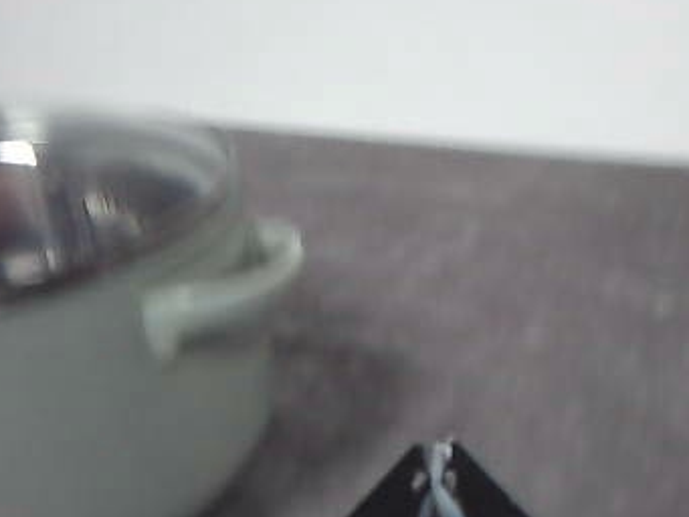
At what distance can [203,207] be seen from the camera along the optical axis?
0.344 meters

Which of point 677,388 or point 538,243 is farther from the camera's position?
point 538,243

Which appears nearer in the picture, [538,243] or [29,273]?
[29,273]

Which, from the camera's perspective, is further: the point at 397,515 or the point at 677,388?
the point at 677,388

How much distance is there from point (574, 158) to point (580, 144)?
0.084 ft

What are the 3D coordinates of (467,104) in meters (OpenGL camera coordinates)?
(0.113, 0.143, -0.837)

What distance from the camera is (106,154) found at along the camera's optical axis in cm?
45.2

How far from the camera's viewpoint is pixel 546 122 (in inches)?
31.83

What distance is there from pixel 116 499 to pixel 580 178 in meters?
0.518

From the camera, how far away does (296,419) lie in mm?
451

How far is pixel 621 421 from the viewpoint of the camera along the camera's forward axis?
0.423m

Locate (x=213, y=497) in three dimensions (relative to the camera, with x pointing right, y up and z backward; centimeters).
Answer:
(-5.2, -9.5, -36.4)

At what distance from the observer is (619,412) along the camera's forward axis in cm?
43.0

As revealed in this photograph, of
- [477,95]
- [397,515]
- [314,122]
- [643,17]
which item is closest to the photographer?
[397,515]

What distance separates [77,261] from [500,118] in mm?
590

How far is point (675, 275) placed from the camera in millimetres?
558

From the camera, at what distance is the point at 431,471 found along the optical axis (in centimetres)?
11.7

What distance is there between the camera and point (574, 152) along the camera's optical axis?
80.3 cm

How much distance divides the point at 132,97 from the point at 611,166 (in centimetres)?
52.4

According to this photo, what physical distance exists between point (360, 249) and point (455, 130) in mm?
259

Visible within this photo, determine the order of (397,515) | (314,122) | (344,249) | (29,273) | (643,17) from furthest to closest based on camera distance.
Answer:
(314,122) → (643,17) → (344,249) → (29,273) → (397,515)

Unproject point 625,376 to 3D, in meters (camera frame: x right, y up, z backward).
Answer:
(0.145, -0.061, -0.458)

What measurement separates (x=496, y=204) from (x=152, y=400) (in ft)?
1.384
